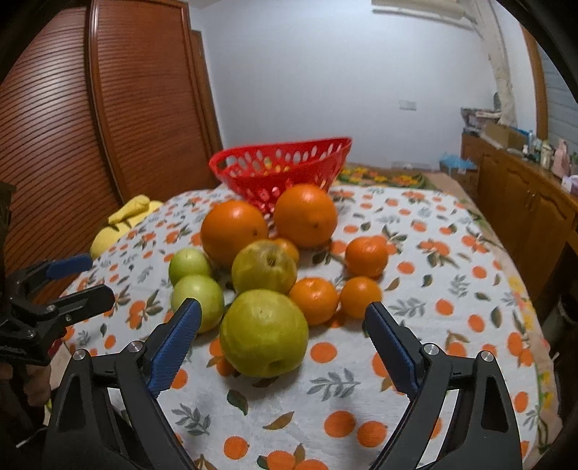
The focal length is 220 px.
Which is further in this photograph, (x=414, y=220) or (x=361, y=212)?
(x=361, y=212)

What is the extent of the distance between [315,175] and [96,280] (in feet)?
1.347

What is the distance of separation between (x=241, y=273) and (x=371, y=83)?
7.109ft

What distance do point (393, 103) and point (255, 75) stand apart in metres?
1.386

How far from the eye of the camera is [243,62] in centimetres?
172.4

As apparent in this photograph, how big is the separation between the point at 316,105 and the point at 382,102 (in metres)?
0.637

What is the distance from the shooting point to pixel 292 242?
0.826 ft

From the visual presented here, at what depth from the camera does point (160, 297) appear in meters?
0.240

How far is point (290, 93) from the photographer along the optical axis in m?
1.839

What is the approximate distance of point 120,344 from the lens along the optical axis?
7.10 inches

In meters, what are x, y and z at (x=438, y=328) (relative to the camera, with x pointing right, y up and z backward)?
(0.138, -0.079, -0.151)

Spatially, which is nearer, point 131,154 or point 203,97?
point 131,154

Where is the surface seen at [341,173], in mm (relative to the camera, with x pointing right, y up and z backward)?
(356, 402, -1285)

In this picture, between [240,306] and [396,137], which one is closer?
[240,306]

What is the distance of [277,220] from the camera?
258mm

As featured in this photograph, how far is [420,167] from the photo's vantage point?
6.059 feet

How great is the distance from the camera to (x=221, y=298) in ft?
0.625
